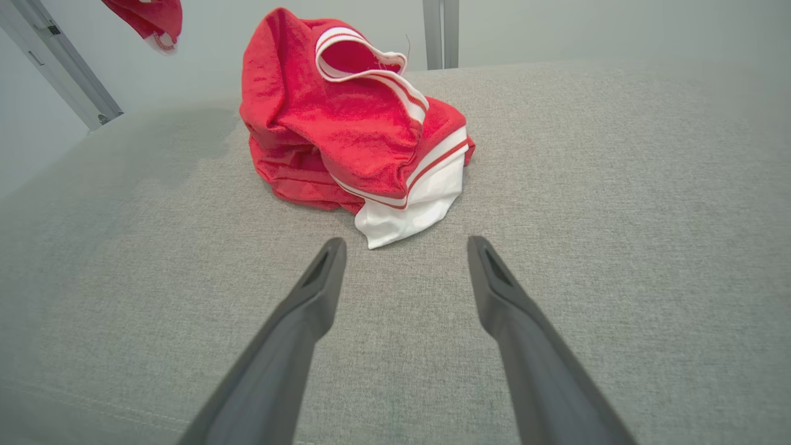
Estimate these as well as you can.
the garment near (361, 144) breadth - 18.4cm.
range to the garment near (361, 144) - 19.9cm.
